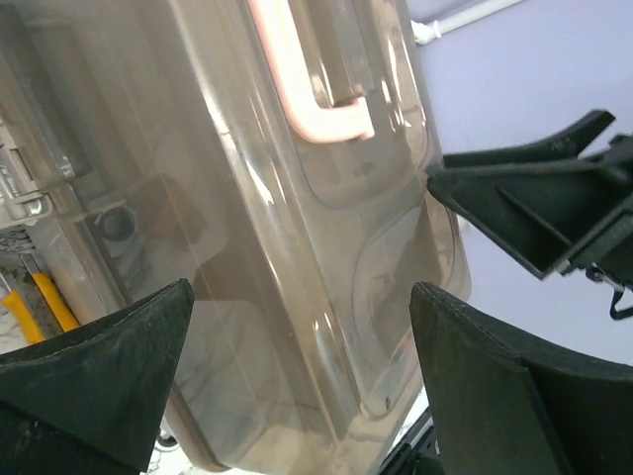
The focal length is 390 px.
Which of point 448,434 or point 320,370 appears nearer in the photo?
point 448,434

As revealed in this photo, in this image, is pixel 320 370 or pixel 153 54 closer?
pixel 153 54

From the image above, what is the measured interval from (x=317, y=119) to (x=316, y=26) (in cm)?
5.0

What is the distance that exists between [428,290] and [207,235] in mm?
79

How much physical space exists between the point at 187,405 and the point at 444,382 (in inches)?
4.87

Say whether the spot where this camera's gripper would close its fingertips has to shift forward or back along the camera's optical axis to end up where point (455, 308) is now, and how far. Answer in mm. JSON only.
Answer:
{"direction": "back", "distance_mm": 39}

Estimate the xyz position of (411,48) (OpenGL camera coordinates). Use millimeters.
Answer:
(55, 115, -229)

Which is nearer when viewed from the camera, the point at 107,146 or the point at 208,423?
the point at 107,146

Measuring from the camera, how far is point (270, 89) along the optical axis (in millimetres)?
133

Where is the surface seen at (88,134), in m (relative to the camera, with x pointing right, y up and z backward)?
(-0.094, 0.044, -0.156)

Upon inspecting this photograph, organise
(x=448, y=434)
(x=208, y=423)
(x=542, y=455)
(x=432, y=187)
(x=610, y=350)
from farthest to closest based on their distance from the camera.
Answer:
(x=610, y=350) → (x=432, y=187) → (x=208, y=423) → (x=448, y=434) → (x=542, y=455)

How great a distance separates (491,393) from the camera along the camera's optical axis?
3.19 inches

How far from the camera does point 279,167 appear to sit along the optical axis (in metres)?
0.134

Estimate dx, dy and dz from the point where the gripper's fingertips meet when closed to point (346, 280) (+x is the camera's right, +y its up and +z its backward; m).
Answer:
(0.018, 0.003, -0.011)

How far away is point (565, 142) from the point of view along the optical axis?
0.256 metres

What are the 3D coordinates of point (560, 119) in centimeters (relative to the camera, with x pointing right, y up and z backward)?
(42.8, 21.8, -68.0)

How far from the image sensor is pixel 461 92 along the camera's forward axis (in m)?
0.773

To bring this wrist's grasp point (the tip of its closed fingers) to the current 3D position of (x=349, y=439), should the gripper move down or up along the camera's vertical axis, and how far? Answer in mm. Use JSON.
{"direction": "down", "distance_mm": 59}

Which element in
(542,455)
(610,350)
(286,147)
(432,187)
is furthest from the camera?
(610,350)

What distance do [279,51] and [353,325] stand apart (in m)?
0.108

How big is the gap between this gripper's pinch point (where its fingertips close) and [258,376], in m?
0.038

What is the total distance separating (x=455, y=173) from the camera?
215 mm

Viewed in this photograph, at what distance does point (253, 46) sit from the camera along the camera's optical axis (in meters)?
0.128

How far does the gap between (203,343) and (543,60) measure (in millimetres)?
777

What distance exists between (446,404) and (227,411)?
9.9cm

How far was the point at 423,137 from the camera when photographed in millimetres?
235

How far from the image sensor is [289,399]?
147 mm
